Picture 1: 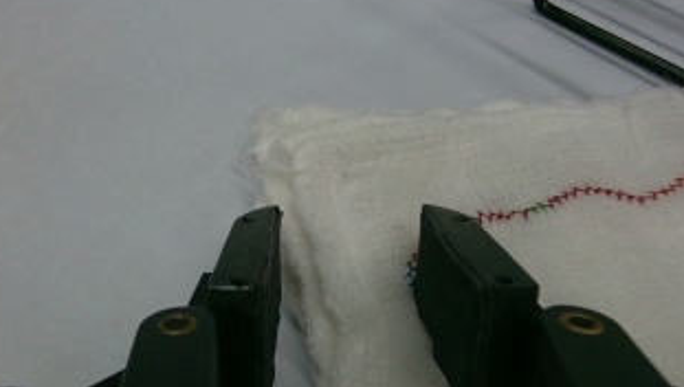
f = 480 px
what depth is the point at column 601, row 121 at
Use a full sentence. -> Measured from the camera, the point at column 601, row 121 is 5 in away.
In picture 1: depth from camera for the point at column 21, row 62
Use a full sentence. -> From where the picture was taken, the point at column 21, row 62 is about 6 in away.
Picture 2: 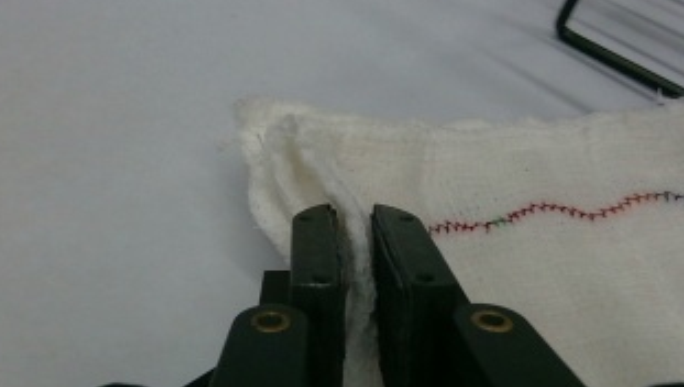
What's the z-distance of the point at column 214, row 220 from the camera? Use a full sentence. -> The estimated depth of the point at column 214, row 220 from the camera is 5 in.
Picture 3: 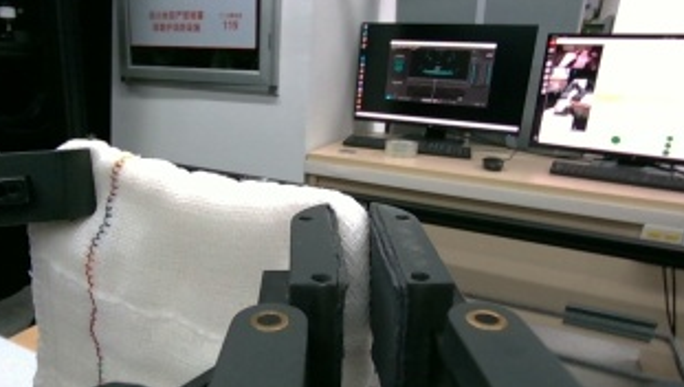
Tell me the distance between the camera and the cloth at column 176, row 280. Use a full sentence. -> The cloth at column 176, row 280 sits 6 in from the camera.
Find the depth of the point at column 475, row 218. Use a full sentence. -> The distance from the camera to the point at column 475, row 218 comes out to 42 in.
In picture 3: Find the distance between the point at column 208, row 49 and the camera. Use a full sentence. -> The z-distance from the camera to the point at column 208, row 49 is 62 in.
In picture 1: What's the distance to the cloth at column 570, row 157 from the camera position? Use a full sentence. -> Seen from the camera, the cloth at column 570, row 157 lies at a depth of 5 in.
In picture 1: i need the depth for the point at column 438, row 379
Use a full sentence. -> The photo places the point at column 438, row 379 at a depth of 3 in.
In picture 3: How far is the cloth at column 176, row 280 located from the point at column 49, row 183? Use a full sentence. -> Measured point to point, the cloth at column 176, row 280 and the point at column 49, row 183 are 2 in apart.
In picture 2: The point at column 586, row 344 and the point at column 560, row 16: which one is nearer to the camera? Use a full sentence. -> Comparing the point at column 586, row 344 and the point at column 560, row 16, the smaller distance from the camera belongs to the point at column 586, row 344.
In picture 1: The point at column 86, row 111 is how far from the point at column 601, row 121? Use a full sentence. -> As the crow flies, the point at column 601, row 121 to the point at column 86, row 111 is 6 in.
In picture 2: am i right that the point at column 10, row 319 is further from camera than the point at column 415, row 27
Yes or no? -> no
